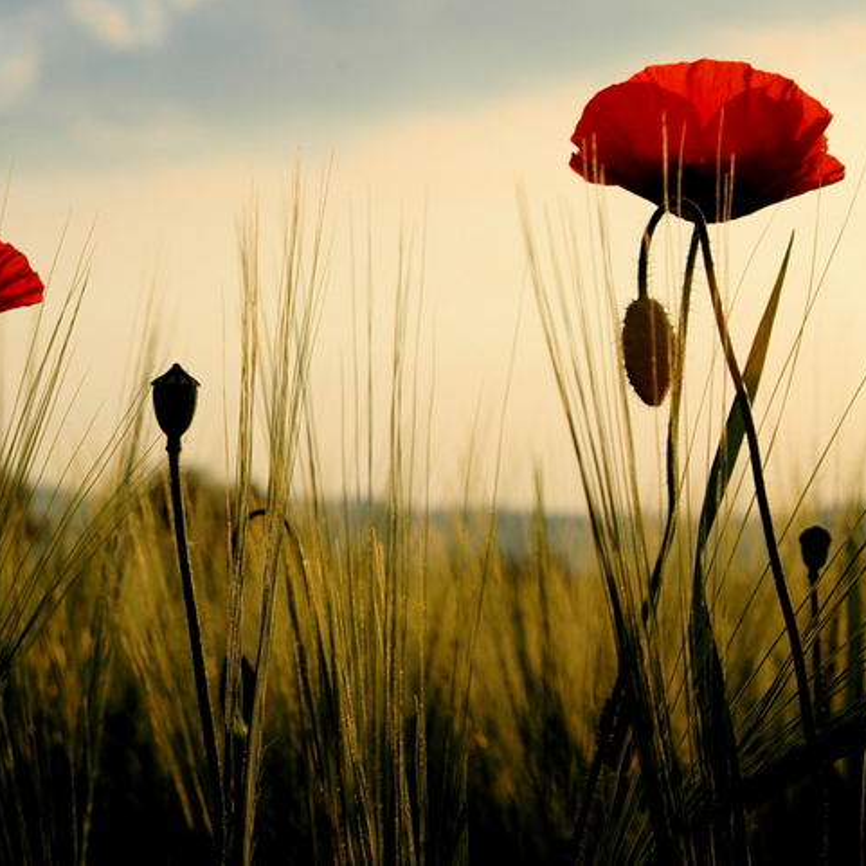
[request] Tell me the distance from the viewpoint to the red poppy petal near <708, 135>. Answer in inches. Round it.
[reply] Around 20 inches.
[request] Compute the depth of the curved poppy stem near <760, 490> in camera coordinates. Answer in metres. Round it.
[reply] Maybe 0.47 metres.
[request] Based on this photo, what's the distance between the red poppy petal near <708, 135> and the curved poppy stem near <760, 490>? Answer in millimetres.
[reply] Approximately 89 millimetres.
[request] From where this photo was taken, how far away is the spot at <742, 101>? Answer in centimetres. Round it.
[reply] The depth is 50 centimetres.
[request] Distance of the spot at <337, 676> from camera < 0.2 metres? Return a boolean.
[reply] false
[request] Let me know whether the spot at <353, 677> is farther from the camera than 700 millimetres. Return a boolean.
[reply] false
